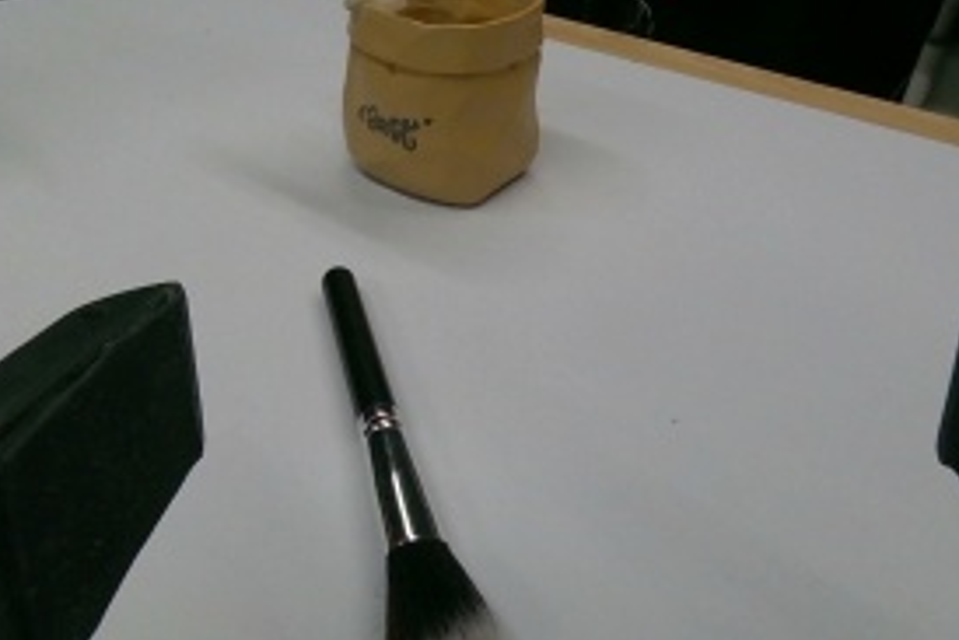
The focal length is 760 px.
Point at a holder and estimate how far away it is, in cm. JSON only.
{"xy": [449, 89], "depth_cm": 28.5}
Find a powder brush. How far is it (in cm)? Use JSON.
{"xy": [397, 473], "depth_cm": 19.0}
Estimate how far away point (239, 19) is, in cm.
50.9
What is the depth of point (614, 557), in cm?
18.5
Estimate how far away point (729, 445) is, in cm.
21.5
